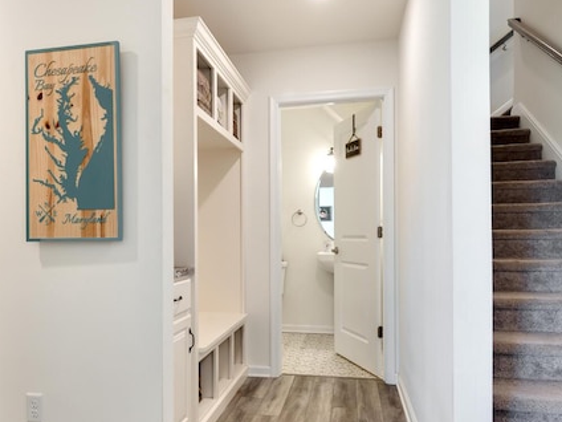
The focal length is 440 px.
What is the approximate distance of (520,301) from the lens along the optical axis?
221cm

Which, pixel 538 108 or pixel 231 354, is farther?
pixel 538 108

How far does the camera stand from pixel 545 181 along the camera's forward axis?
119 inches

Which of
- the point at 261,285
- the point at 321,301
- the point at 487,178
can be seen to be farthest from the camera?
the point at 321,301

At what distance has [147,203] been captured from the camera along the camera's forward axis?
165cm

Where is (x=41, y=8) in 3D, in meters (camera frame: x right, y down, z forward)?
(-0.94, -0.79, 1.73)

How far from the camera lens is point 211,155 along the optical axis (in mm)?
3313

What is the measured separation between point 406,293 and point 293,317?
7.10 ft

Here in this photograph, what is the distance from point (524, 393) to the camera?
1825 millimetres

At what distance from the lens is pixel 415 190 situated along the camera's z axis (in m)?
2.40

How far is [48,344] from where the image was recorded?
1.67m

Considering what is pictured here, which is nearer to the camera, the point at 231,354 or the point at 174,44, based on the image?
the point at 174,44

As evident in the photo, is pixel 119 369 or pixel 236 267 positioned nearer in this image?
pixel 119 369

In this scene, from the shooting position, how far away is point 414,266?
2.51 m

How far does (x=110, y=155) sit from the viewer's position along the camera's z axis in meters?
1.64

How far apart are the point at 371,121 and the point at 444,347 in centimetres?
219

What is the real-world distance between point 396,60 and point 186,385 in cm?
261

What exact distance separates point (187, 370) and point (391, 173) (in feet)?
6.61

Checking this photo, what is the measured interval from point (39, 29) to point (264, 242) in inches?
80.7

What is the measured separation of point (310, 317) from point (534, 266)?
108 inches

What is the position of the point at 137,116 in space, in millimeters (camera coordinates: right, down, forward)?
(-547, -358, 1669)

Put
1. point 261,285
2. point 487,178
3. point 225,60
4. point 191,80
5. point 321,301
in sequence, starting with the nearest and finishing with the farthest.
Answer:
point 487,178, point 191,80, point 225,60, point 261,285, point 321,301

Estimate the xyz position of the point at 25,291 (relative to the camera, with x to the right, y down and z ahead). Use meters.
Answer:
(-1.02, 0.32, 1.69)
